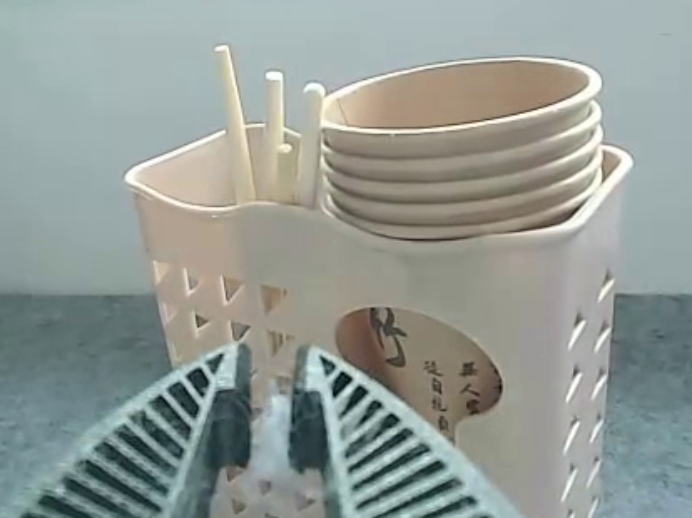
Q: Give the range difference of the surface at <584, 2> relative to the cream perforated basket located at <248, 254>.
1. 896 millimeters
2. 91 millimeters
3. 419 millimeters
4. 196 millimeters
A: 4
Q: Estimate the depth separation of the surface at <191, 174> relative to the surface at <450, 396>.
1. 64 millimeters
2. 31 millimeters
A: 1
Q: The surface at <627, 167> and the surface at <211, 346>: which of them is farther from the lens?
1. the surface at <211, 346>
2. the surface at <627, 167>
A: 1
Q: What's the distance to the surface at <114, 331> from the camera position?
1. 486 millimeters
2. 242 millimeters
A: 1
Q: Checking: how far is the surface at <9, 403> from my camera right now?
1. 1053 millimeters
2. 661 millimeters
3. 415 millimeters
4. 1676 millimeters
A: 3
